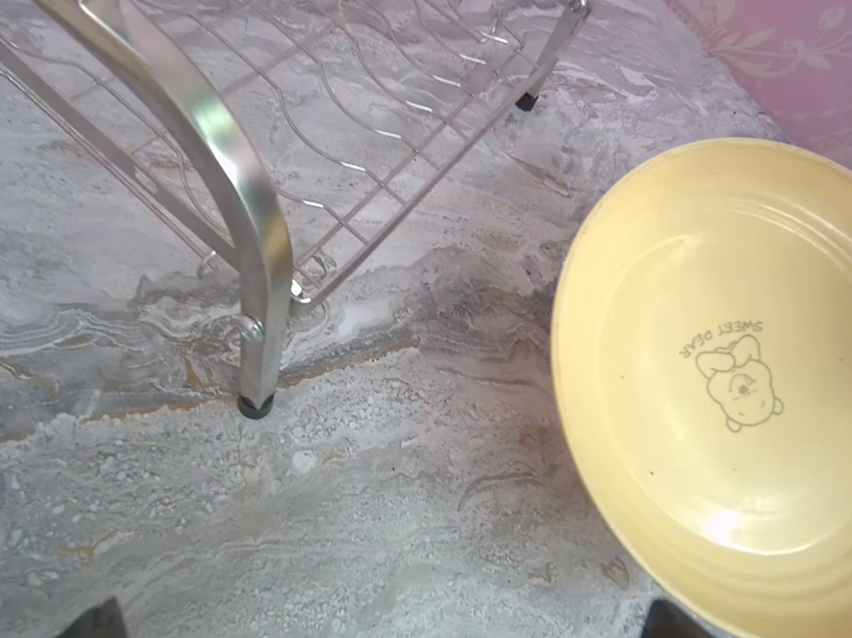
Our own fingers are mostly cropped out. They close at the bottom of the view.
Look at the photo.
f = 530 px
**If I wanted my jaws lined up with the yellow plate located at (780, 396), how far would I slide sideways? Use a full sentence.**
The off-center distance of the yellow plate located at (780, 396) from the gripper centerline is 0.184 meters to the right.

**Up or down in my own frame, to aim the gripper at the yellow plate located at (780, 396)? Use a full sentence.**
In gripper coordinates, the vertical direction toward the yellow plate located at (780, 396) is down.

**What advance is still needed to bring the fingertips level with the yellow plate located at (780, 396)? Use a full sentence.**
The forward offset of the yellow plate located at (780, 396) from the gripper's fingertips along the tool axis is 0.141 meters.

